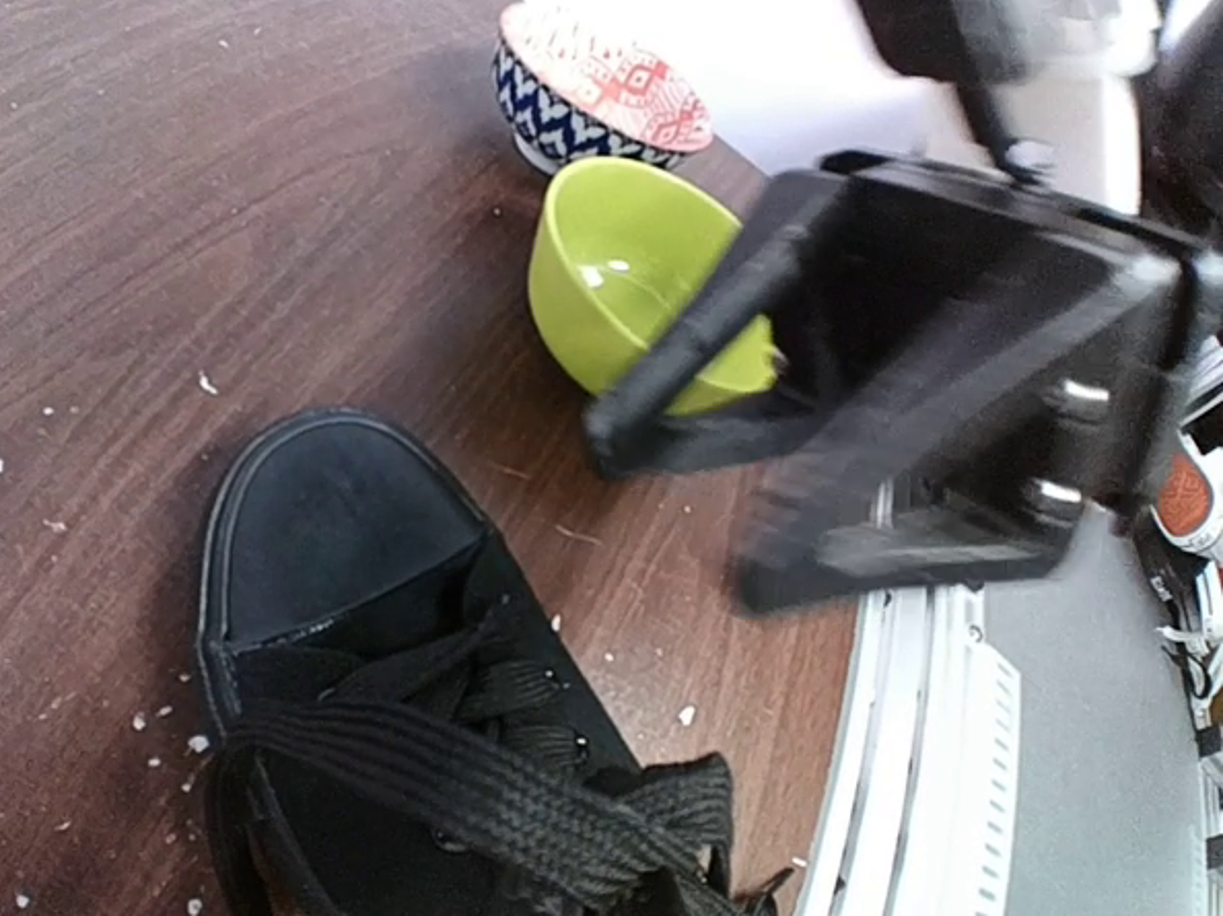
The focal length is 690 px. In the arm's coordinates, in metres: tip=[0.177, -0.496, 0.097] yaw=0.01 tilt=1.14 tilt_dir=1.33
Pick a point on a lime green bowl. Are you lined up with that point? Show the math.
Lime green bowl: at (631, 237)
Spot straight below the gripper: (429, 832)
Gap right in the image ~ 0.046 m
Gap up in the image ~ 0.224 m
Image right, in the arm's axes = (cos(yaw), sin(yaw)) = (cos(0.01), sin(0.01)) = (1.000, 0.010)
Image up, in the arm's axes = (-sin(yaw), cos(yaw)) = (-0.010, 1.000)
Move = gap right * image right + gap up * image up = 0.046 * (1.000, 0.010) + 0.224 * (-0.010, 1.000) = (0.044, 0.224) m
New position = tip + move = (0.177, -0.496) + (0.044, 0.224) = (0.221, -0.272) m
Distance to move = sqrt(0.044**2 + 0.224**2) = 0.228 m
Lined up (within 0.02 m)? 0.228 >= 0.02, so no
